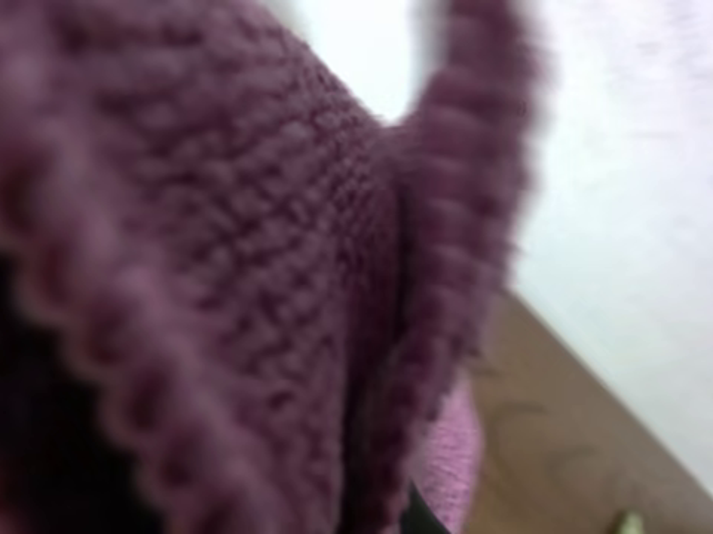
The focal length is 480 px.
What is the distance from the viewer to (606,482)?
504 mm

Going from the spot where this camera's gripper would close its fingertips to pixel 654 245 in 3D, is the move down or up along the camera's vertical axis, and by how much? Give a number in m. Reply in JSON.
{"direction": "up", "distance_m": 0.049}

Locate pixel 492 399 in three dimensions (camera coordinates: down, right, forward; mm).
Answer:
(98, 99, 360)

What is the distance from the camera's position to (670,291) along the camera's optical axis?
15.44 inches

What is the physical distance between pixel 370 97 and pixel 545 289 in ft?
0.77

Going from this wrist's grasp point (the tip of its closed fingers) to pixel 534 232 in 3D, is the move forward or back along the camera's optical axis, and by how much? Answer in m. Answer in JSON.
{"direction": "forward", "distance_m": 0.269}

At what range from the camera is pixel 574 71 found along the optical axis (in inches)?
10.13

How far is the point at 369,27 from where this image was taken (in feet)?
0.90

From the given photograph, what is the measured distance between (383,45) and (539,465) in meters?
0.35

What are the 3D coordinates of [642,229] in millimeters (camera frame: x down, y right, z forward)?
(-26, 196, 340)

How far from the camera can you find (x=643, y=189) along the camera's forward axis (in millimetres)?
309

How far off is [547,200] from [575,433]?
0.806 ft

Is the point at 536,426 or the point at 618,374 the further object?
the point at 618,374

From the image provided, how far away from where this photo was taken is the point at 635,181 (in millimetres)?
307

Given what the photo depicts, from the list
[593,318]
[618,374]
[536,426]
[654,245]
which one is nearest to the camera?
[654,245]

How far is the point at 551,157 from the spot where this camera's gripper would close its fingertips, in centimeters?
26.6

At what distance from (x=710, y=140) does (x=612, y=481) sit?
39.3cm

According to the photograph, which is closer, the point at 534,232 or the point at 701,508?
the point at 534,232

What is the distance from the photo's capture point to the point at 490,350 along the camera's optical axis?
363 mm

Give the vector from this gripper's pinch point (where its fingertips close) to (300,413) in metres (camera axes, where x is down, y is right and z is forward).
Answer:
(-0.015, -0.001, -0.033)

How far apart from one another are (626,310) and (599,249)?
0.10 metres

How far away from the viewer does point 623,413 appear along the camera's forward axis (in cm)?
55.3

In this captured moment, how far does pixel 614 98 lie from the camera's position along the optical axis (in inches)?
10.37

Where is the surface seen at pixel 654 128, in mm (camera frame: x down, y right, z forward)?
(-77, 163, 272)

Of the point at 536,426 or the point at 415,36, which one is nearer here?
the point at 415,36

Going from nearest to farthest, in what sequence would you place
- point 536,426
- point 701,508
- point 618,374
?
point 536,426
point 618,374
point 701,508

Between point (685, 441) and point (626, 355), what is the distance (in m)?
0.29
